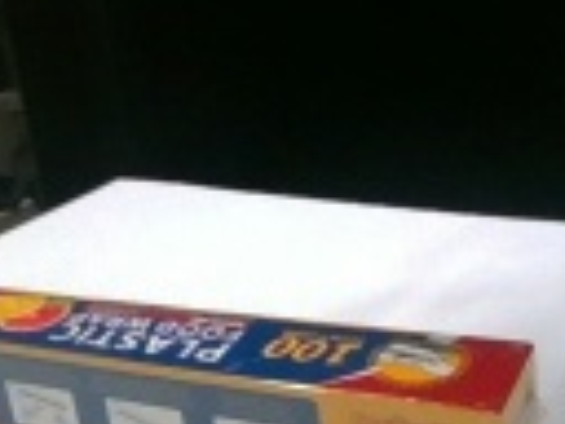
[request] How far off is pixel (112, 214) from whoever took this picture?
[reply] around 28.6 inches
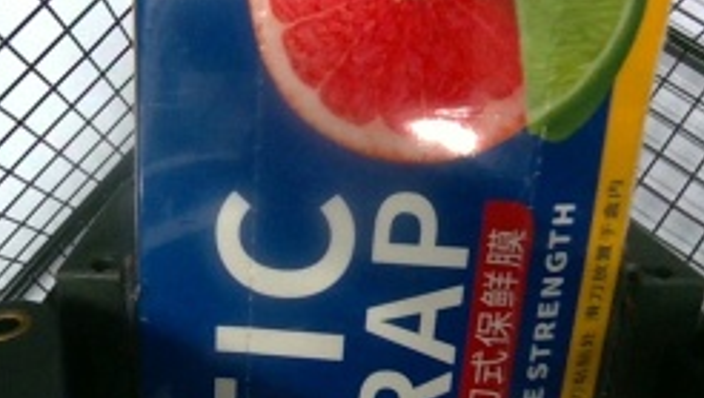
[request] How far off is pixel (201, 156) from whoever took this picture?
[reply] around 2.2 inches
